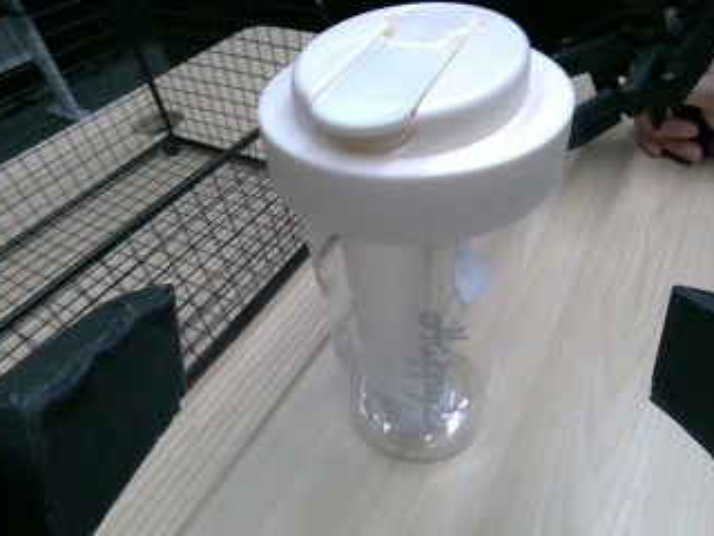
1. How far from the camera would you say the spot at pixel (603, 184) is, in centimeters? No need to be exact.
35 cm
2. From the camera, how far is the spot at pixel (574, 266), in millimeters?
299 mm
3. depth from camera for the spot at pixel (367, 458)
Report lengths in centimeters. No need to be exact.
23 cm
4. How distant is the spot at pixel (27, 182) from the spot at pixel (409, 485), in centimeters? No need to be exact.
42 cm
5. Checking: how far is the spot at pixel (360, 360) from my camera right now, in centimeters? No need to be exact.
18 cm
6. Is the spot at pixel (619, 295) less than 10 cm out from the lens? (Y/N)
N
